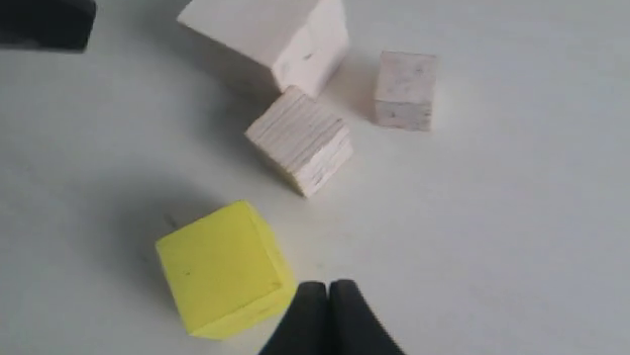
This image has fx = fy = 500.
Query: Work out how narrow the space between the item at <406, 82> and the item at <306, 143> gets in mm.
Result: approximately 27 millimeters
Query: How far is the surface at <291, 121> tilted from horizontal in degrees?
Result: approximately 2 degrees
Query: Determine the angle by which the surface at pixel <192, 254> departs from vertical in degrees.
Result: approximately 88 degrees
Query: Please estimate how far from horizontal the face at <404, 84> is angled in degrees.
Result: approximately 2 degrees
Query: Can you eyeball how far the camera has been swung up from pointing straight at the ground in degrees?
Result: approximately 23 degrees
